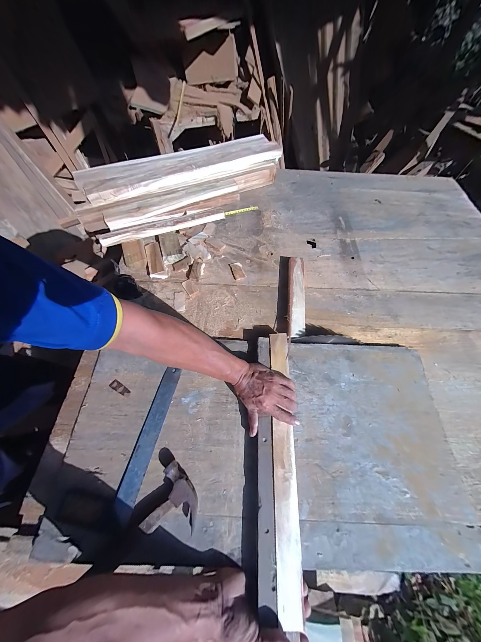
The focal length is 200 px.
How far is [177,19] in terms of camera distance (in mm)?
1139

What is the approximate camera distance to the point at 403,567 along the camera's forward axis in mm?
354

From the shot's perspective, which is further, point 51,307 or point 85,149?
point 85,149

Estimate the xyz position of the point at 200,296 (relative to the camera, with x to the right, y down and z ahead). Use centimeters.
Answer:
(-11.6, -7.1, 58.6)

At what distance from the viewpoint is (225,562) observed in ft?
1.13

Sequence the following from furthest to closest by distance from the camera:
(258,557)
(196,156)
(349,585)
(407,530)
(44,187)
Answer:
(44,187), (196,156), (349,585), (407,530), (258,557)

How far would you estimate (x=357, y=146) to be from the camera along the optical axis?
1917mm

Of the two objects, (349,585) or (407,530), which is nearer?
(407,530)

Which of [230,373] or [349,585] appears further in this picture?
[349,585]

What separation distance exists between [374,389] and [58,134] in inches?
95.61

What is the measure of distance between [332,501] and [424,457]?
21.7 cm

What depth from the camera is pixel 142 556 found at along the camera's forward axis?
34.4 cm

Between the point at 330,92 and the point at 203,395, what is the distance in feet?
8.84

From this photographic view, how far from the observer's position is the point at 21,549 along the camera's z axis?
0.35m

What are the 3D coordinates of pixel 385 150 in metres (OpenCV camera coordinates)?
(1.333, -1.571, 1.885)

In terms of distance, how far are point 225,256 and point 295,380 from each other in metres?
0.43

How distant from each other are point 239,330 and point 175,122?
1.73 m

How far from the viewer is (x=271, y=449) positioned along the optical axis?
397 millimetres

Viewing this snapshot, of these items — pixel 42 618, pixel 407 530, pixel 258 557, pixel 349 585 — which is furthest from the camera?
pixel 349 585

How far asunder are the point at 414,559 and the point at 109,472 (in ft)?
1.88

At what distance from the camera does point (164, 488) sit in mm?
381

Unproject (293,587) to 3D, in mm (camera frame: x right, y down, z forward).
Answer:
(82, 413, 318)

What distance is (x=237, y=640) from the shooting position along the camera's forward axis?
11.10 inches
